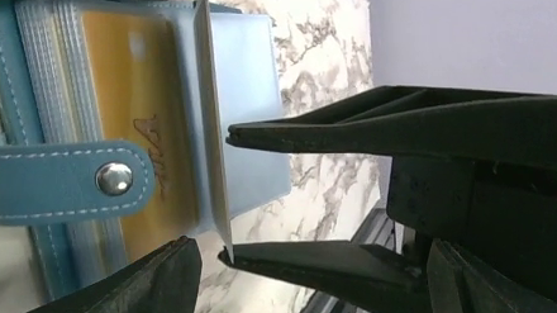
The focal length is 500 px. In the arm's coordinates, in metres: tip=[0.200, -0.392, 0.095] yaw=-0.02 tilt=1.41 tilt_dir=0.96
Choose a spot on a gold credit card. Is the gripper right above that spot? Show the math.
Gold credit card: pixel (132, 47)
Going straight down, the gripper lands at: (127, 251)
Offset right in the image ≈ -0.004 m
Offset up in the image ≈ 0.070 m
Image right, in the arm's axes = (cos(yaw), sin(yaw)) = (cos(-0.02), sin(-0.02)) = (1.000, -0.020)
Image up, in the arm's axes = (-sin(yaw), cos(yaw)) = (0.020, 1.000)
Move = offset right × image right + offset up × image up = -0.004 × (1.000, -0.020) + 0.070 × (0.020, 1.000) = (-0.003, 0.070) m
Goal = tip + move = (0.200, -0.392) + (-0.003, 0.070) = (0.197, -0.322) m
Distance to move = √((-0.003)² + 0.070²) = 0.070 m
Lined up (within 0.02 m)? 0.070 ≥ 0.02, so no
